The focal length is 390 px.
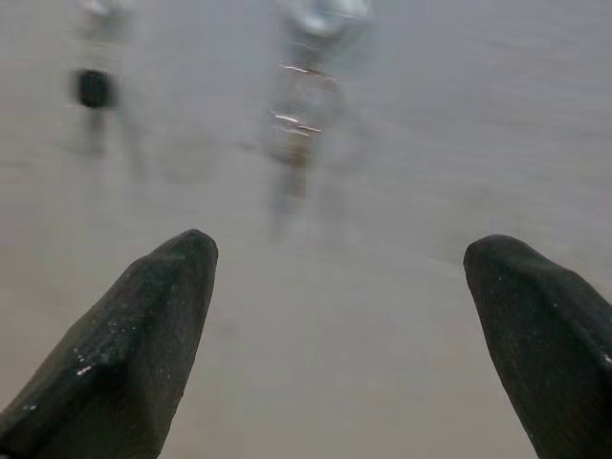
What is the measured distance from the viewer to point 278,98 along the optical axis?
0.936 feet

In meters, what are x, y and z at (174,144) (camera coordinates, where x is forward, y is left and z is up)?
(0.348, 0.118, 0.073)

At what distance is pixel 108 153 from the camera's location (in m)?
0.391

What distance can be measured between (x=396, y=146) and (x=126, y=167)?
270 mm

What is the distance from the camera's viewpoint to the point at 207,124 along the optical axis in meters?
0.324

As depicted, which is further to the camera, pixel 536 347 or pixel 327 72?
pixel 327 72

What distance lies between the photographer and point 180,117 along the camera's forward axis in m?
0.337

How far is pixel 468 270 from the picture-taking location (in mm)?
105

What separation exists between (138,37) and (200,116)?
90 mm

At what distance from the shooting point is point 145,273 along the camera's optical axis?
0.074m

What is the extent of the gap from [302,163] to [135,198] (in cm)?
19.7

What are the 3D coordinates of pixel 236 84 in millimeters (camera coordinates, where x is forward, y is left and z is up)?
(299, 53, 109)

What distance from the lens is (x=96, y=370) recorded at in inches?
2.17

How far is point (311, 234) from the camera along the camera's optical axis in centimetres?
30.8

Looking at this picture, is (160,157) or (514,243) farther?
(160,157)

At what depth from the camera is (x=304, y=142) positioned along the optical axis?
0.938 feet

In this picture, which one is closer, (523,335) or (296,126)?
(523,335)

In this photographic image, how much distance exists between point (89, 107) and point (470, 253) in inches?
15.87

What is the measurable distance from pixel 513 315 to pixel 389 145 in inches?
7.68

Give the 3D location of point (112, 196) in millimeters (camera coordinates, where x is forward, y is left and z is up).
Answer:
(407, 203, 31)

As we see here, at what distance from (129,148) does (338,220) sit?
8.80 inches

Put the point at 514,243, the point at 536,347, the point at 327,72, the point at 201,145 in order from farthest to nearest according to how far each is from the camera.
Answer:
1. the point at 201,145
2. the point at 327,72
3. the point at 514,243
4. the point at 536,347

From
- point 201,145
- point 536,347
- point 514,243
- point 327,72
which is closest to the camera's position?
point 536,347
